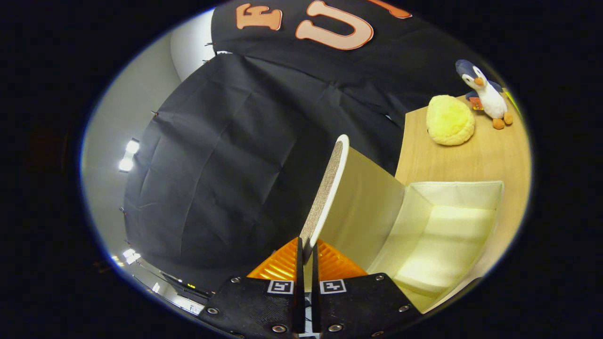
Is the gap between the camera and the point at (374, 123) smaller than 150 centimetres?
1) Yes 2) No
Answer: 1) Yes
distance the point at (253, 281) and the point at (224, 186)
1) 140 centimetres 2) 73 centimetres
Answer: 2) 73 centimetres
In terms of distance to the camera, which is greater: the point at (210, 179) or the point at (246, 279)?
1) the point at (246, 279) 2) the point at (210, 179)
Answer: 2) the point at (210, 179)
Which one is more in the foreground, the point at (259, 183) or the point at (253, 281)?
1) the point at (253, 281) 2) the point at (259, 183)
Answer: 1) the point at (253, 281)
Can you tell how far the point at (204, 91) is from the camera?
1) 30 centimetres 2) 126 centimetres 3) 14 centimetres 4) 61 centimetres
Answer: 4) 61 centimetres
